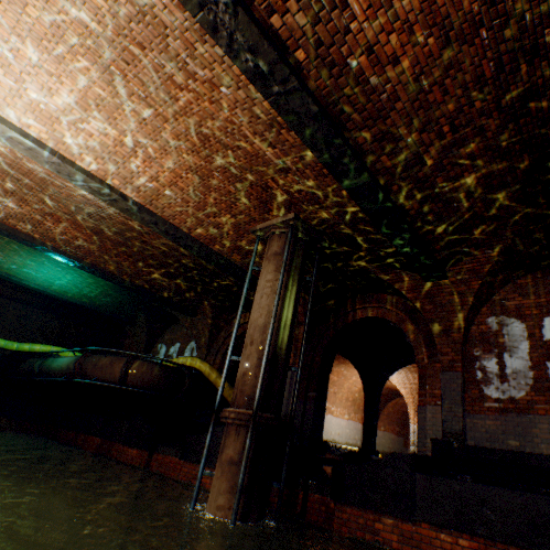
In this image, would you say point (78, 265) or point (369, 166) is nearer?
point (369, 166)

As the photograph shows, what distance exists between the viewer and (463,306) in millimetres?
8291

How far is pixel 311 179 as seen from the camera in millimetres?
6589

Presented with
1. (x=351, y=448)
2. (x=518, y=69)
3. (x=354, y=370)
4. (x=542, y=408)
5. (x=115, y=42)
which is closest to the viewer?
(x=518, y=69)

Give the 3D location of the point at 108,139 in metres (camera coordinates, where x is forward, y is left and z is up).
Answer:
(6.89, 3.10, 2.56)

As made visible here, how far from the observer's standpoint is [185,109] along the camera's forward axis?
5.98 meters

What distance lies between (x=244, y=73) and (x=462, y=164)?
379cm

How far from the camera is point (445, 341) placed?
27.9 ft

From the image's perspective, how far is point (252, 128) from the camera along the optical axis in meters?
5.85

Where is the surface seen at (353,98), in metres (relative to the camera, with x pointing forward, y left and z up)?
(4.89, -1.12, 2.49)

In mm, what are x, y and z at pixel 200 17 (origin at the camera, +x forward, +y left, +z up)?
(4148, 848, 2990)

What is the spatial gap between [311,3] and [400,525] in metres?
7.73

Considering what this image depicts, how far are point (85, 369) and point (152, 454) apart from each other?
3639 mm

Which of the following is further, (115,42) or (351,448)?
(351,448)

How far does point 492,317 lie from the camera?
27.2ft

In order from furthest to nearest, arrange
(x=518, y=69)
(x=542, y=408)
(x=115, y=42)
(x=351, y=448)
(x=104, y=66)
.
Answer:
(x=351, y=448)
(x=542, y=408)
(x=104, y=66)
(x=115, y=42)
(x=518, y=69)

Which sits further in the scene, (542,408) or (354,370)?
(354,370)

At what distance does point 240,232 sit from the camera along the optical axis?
29.5 feet

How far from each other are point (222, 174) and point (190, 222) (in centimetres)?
189

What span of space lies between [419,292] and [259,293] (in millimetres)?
4215

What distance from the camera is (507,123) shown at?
4962 mm

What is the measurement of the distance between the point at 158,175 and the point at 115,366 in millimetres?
7093

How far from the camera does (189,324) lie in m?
15.6
